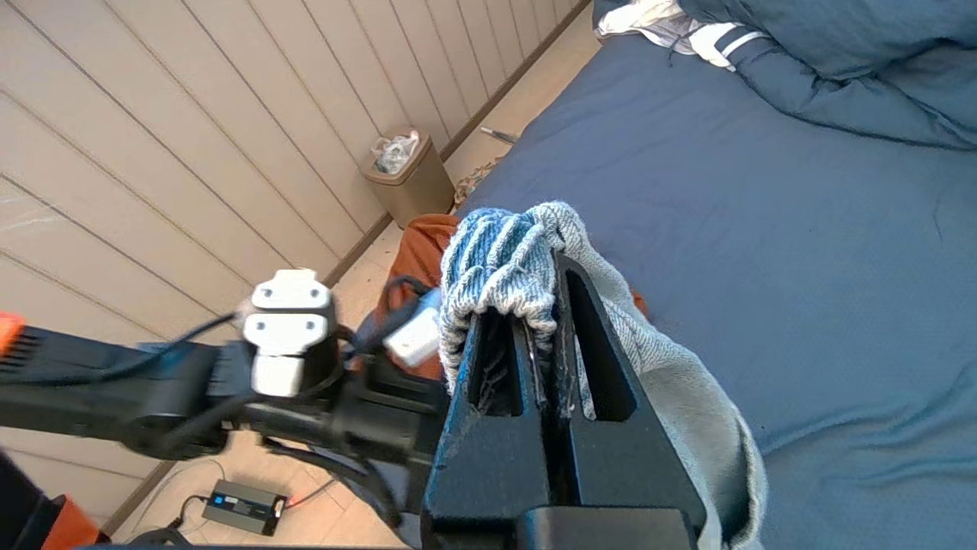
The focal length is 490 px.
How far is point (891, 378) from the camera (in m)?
0.640
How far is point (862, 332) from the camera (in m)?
0.679
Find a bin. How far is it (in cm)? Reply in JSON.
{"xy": [415, 192], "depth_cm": 167.8}
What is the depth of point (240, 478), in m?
1.462
